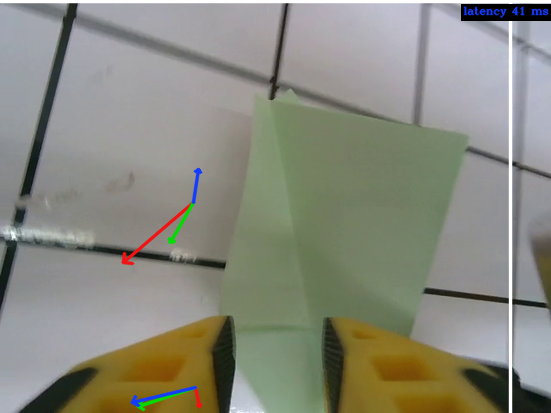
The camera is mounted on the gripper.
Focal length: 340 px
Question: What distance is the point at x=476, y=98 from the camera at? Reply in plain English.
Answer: Close to 24.3 cm.

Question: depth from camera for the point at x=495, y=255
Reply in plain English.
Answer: Maybe 23.7 cm.

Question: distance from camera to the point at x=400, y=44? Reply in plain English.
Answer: Depth: 22.1 cm.

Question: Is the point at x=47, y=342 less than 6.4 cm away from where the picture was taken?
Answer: No.

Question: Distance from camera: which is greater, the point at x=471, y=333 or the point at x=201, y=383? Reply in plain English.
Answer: The point at x=471, y=333 is farther.

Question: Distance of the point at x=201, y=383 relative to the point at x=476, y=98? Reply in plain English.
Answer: Approximately 26.5 cm.

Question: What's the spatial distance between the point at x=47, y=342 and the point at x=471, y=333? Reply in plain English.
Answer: Roughly 24.1 cm in a straight line.

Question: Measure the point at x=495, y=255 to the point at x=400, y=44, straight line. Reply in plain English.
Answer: That's roughly 15.8 cm.

